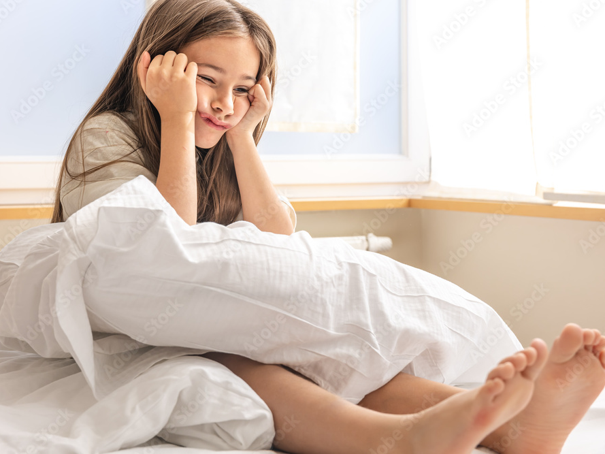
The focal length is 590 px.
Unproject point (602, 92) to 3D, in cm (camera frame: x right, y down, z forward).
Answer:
(66, -30, 129)

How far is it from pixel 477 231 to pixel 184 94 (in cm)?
106

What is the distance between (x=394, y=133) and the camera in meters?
2.07

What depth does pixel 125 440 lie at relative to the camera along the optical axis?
0.59 m

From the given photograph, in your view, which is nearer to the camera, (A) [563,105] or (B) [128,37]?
(A) [563,105]

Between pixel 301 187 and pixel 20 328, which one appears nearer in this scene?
pixel 20 328

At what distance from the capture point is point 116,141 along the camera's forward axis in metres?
1.06

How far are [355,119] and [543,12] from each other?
0.71 meters

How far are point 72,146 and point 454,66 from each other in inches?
46.6

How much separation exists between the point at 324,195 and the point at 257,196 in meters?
0.79

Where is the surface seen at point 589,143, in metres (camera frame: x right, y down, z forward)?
(0.66, -0.19, 1.34)

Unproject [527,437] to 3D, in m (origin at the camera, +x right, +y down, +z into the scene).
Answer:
(0.24, 0.22, 0.62)

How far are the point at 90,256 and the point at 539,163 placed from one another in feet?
3.87

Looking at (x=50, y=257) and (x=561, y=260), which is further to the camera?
(x=561, y=260)

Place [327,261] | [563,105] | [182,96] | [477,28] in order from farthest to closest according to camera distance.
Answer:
[477,28], [563,105], [182,96], [327,261]

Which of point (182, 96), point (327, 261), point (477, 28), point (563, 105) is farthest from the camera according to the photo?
point (477, 28)

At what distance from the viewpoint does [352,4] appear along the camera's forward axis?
1.95 m

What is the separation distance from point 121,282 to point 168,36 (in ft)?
2.02

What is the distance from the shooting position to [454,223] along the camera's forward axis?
6.17 ft

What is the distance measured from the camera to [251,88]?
1.19 meters

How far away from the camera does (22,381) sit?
2.48 ft

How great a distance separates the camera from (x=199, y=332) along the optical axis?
675 millimetres

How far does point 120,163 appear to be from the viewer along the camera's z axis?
1015 mm
